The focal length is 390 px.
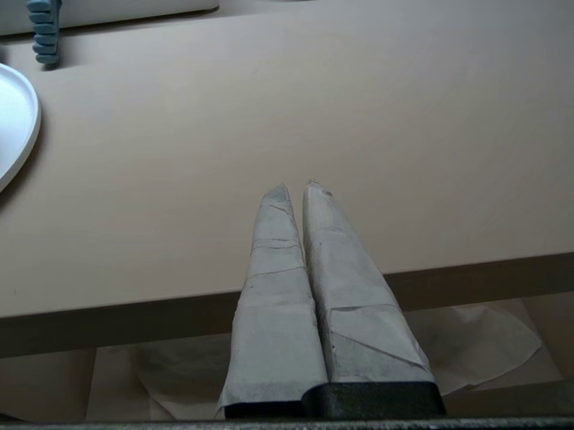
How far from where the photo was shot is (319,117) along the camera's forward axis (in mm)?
309

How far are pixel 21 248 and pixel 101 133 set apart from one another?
112mm

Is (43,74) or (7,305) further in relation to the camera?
(43,74)

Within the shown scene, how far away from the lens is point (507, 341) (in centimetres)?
63.3

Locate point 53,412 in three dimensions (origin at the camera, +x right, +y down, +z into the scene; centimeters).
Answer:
(-33.1, 28.0, 52.6)

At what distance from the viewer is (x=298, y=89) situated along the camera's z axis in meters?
0.332

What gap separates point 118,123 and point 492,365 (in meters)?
0.639

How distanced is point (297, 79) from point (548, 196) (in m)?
0.211

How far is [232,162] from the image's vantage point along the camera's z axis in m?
0.280

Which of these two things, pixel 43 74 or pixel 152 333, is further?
pixel 43 74

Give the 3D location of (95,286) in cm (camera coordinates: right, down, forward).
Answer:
(-10.9, 4.1, 21.5)

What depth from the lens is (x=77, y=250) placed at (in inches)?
9.17

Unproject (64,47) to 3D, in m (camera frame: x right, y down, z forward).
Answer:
(-0.228, -0.171, 0.382)

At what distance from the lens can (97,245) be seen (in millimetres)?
236

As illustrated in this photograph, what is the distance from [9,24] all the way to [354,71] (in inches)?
13.62

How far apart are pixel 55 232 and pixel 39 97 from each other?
160 mm

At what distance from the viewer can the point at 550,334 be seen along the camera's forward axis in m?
0.622

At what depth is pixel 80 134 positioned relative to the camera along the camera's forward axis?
30.2 centimetres

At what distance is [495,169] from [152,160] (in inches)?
9.58

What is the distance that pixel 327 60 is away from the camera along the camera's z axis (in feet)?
1.175

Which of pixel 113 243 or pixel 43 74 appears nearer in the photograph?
pixel 113 243
